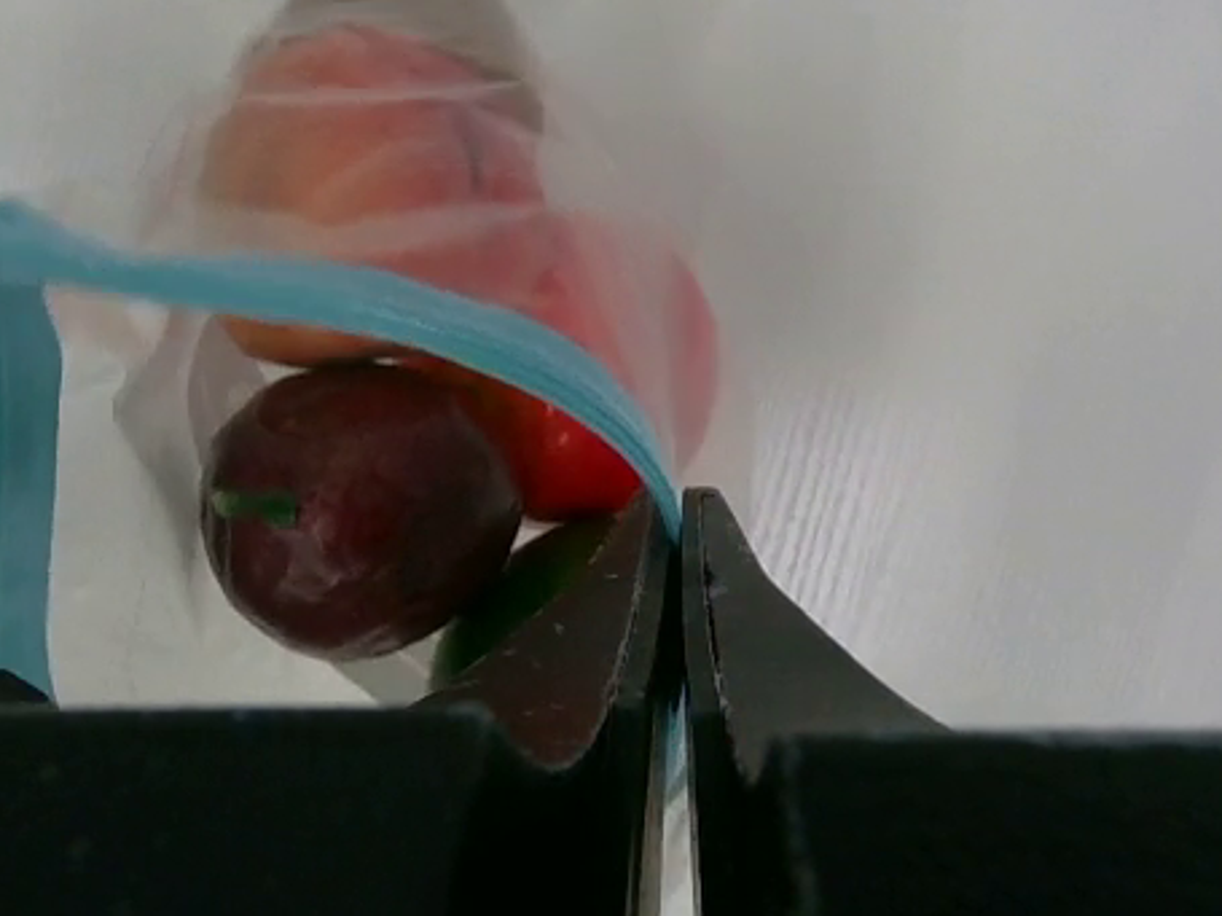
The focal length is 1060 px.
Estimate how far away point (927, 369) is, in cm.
37.8
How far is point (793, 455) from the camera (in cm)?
37.2
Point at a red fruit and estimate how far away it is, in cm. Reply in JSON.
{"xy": [361, 503], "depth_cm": 18.2}
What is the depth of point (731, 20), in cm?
36.7
